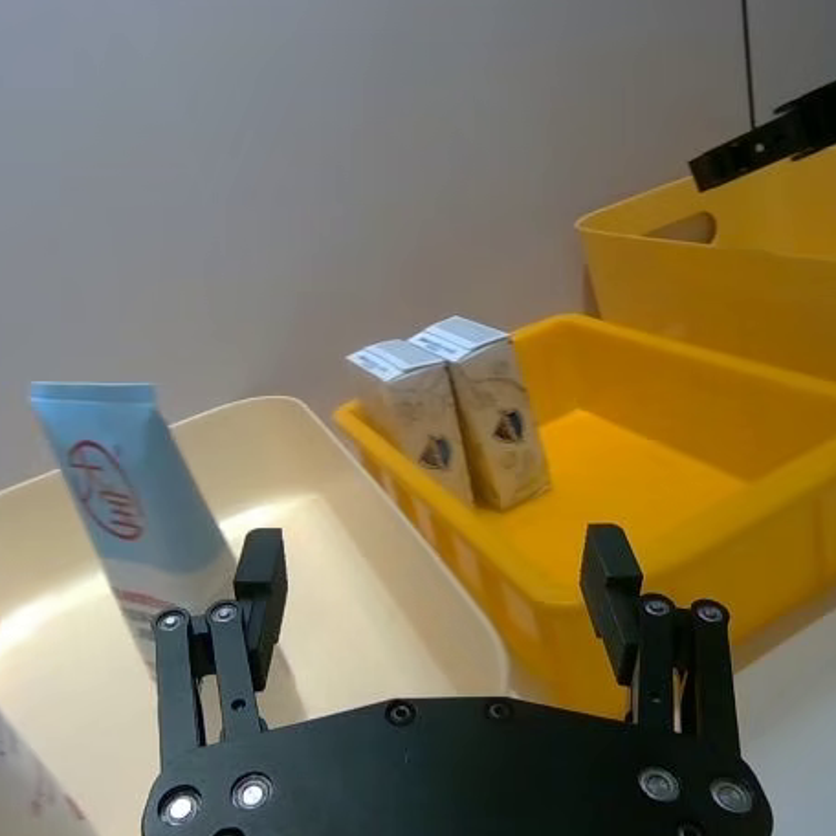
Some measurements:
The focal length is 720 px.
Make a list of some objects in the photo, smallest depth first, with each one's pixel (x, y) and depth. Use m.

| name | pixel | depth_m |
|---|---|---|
| light blue tube | [158, 543] | 0.238 |
| small beige carton | [404, 389] | 0.374 |
| small beige carton | [505, 451] | 0.398 |

